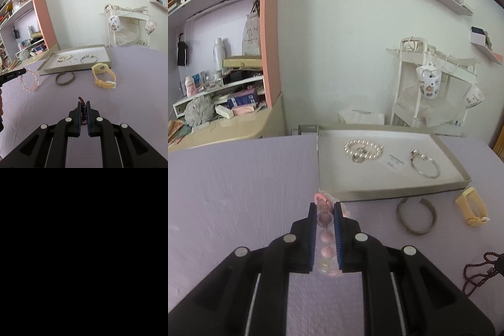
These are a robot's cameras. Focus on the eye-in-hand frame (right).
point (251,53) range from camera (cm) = 48.1
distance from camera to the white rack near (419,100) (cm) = 54.4
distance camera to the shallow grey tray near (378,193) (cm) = 21.2
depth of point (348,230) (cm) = 8.5
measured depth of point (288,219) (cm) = 19.3
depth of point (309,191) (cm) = 23.2
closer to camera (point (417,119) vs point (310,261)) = point (310,261)
